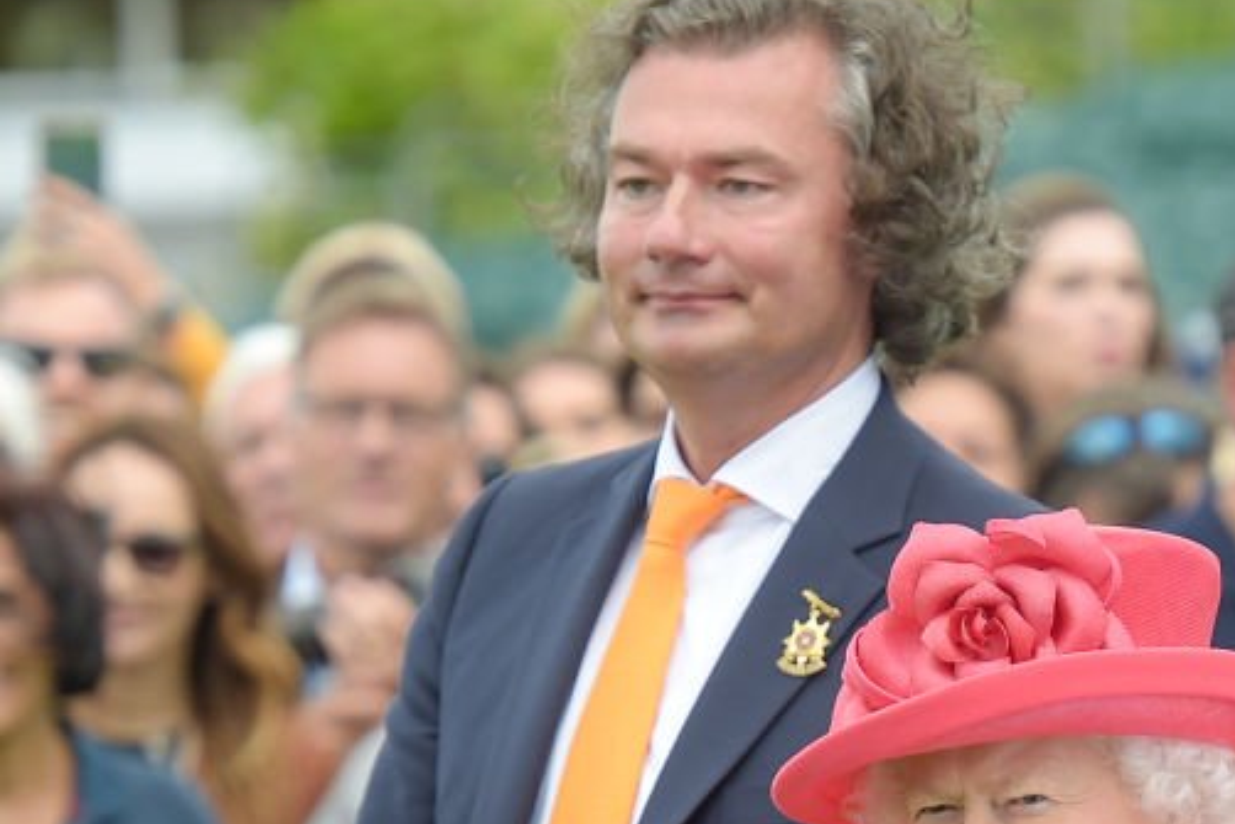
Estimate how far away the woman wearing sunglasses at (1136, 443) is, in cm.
1382.0
